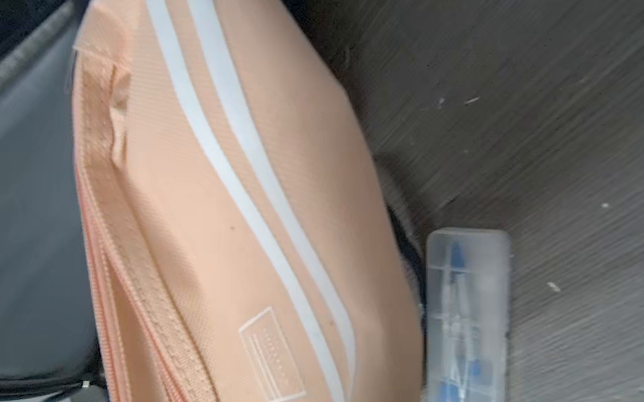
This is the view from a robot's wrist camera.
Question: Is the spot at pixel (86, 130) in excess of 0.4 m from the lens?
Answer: Nope.

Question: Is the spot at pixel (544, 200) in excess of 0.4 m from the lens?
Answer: Nope.

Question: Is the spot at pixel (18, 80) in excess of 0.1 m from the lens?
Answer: Yep.

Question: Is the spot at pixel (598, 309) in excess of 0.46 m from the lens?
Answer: Nope.

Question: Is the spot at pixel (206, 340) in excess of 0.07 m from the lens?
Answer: Yep.

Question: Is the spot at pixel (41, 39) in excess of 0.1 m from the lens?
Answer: Yep.

